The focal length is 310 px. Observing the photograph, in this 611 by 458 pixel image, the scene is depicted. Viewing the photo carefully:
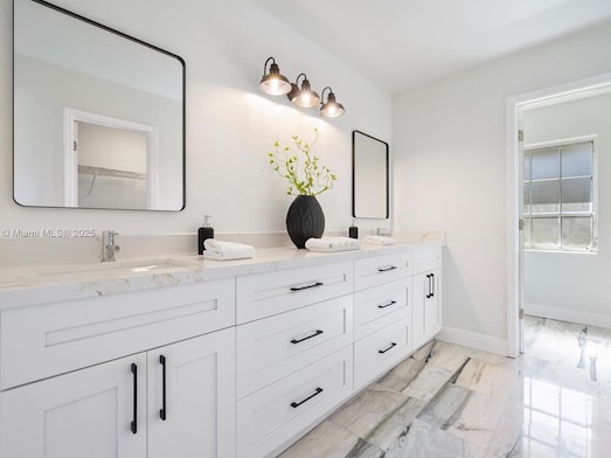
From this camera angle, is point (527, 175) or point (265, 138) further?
point (527, 175)

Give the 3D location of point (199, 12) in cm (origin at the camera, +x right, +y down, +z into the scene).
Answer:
(-55, -114, 166)

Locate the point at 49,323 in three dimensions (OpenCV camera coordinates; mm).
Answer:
(-639, 236, 796)

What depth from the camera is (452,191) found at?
264 centimetres

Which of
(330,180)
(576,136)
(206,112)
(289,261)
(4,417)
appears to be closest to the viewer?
(4,417)

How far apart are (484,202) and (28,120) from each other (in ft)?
9.22

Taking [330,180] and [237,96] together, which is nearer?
[237,96]

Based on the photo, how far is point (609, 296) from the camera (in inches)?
113

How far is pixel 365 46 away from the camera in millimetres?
2267

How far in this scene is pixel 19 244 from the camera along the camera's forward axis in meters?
1.15

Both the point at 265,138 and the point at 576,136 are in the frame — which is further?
the point at 576,136

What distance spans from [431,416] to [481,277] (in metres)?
1.33

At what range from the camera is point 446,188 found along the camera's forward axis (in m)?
2.67

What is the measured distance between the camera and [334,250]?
1.71m

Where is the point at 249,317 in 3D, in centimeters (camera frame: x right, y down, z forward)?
(-21, 34, 119)

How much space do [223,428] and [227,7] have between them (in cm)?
208

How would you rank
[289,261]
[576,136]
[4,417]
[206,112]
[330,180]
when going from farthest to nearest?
[576,136] > [330,180] > [206,112] > [289,261] > [4,417]

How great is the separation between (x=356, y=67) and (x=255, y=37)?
101cm

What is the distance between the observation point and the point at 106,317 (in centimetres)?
88

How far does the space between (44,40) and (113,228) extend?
0.74 metres

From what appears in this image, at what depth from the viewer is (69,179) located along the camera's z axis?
1256 millimetres

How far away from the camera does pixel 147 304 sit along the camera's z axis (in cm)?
95

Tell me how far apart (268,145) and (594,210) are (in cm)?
338
